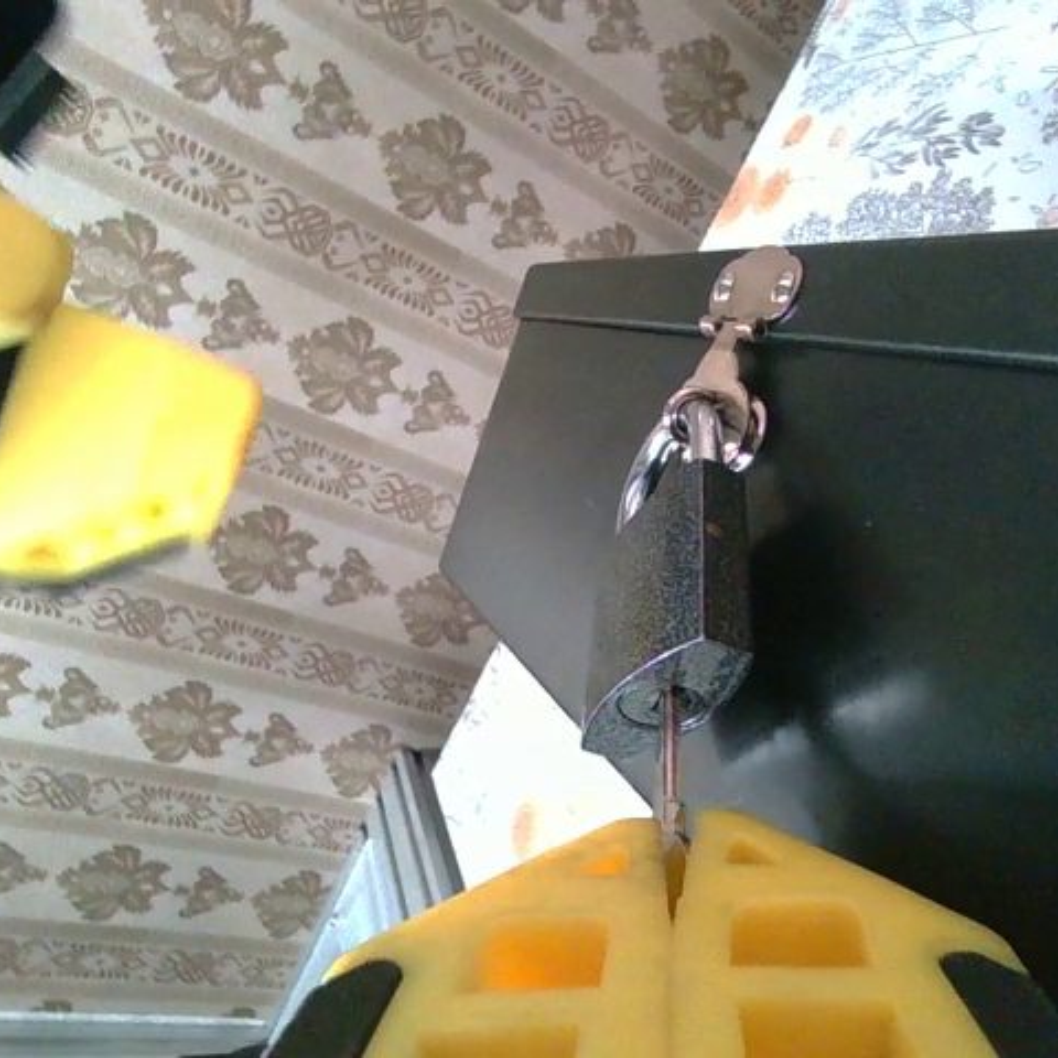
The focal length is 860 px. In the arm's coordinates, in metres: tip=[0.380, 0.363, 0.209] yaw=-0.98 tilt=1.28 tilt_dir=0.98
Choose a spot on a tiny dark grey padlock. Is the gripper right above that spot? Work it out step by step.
Tiny dark grey padlock: at (673, 589)
Going straight down, the gripper lands at: (799, 885)
Gap right in the image ≈ 0.006 m, ignoring height (the point only appears left of the landing spot because of the viewpoint)
Gap up in the image ≈ 0.031 m
Image right, in the arm's axes = (cos(yaw), sin(yaw)) = (cos(-0.98), sin(-0.98)) = (0.557, -0.830)
Image up, in the arm's axes = (-sin(yaw), cos(yaw)) = (0.830, 0.557)
Move = gap right × image right + gap up × image up = 0.006 × (0.557, -0.830) + 0.031 × (0.830, 0.557) = (0.029, 0.012) m
New position = tip + move = (0.380, 0.363) + (0.029, 0.012) = (0.409, 0.375) m
Length of the move = √(0.029² + 0.012²) = 0.031 m
Lined up (within 0.02 m)? 0.031 ≥ 0.02, so no
